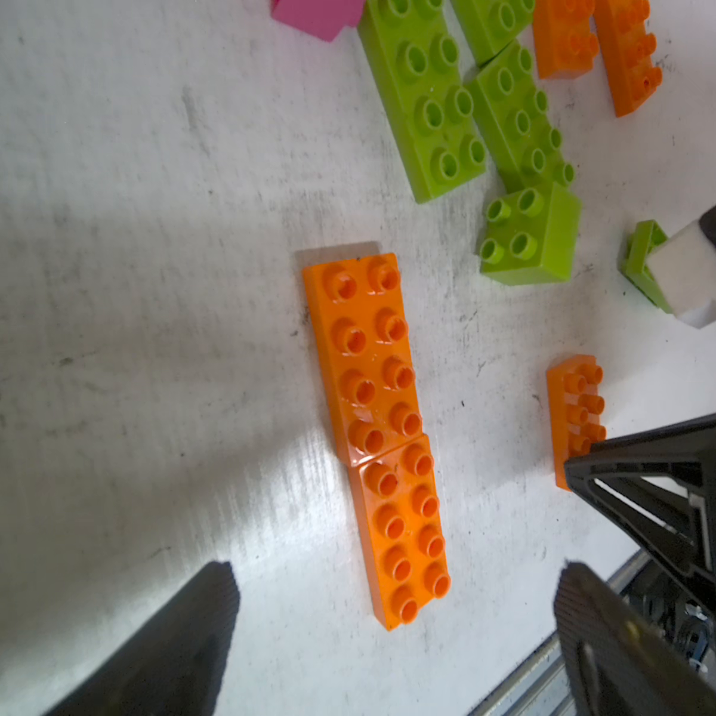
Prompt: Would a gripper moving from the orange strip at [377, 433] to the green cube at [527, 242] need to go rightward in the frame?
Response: yes

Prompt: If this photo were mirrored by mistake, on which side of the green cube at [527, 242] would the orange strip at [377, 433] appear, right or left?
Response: right

